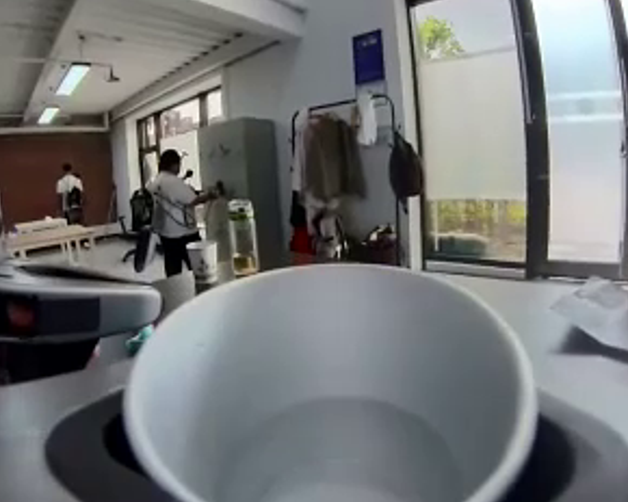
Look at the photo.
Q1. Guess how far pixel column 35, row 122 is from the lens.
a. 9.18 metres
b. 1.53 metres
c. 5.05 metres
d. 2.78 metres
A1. c

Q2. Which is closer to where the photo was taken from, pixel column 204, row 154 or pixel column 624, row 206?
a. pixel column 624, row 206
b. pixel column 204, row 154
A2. a

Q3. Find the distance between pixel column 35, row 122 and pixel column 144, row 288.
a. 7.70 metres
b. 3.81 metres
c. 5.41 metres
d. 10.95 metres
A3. a

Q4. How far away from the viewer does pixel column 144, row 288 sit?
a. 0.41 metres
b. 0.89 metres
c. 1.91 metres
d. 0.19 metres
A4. d

